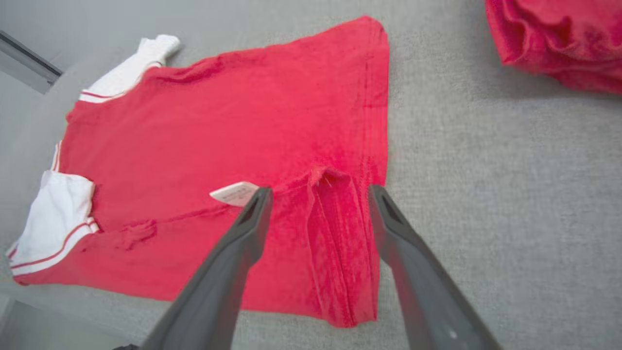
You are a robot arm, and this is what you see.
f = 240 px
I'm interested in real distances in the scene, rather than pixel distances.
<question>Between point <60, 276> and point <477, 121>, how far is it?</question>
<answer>~16.6 inches</answer>
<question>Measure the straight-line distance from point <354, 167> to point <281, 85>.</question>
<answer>~4.5 inches</answer>
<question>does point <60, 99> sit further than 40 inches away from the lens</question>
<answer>No</answer>
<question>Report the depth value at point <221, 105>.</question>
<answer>~9.6 inches</answer>
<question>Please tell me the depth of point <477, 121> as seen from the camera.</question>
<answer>~6.2 inches</answer>
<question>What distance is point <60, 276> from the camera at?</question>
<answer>~9.7 inches</answer>
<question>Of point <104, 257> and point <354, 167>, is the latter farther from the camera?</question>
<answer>No</answer>
